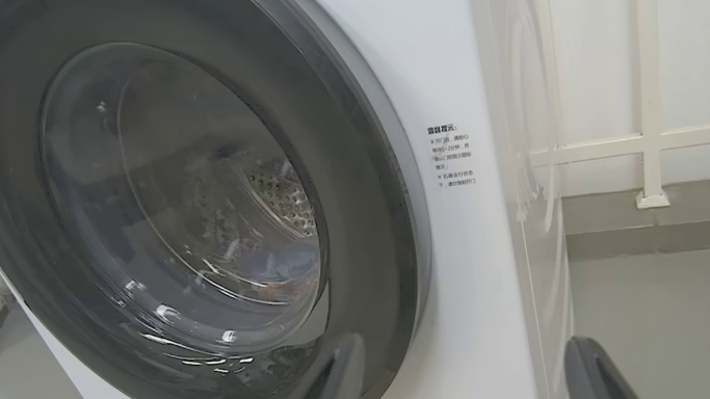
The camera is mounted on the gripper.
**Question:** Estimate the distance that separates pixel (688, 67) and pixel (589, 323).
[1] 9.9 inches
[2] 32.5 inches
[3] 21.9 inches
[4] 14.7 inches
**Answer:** 3

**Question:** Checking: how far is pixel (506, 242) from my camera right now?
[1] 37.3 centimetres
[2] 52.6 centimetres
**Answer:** 1

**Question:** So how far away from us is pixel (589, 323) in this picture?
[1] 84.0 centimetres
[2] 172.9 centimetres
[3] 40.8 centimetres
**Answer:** 1

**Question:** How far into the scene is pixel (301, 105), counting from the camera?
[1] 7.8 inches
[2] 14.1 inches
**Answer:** 2

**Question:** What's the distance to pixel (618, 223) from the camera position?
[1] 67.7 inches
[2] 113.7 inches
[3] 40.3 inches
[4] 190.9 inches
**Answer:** 3

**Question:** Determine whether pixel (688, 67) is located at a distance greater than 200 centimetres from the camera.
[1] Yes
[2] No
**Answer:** 2

